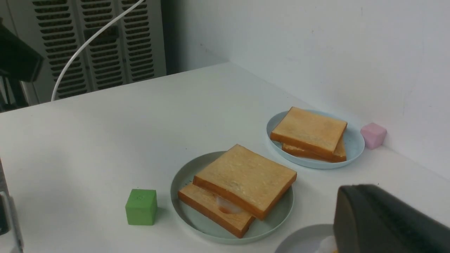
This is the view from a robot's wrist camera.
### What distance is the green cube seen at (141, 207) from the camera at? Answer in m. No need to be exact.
0.43

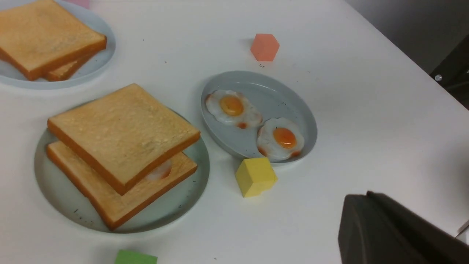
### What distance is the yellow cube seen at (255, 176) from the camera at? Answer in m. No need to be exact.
0.39

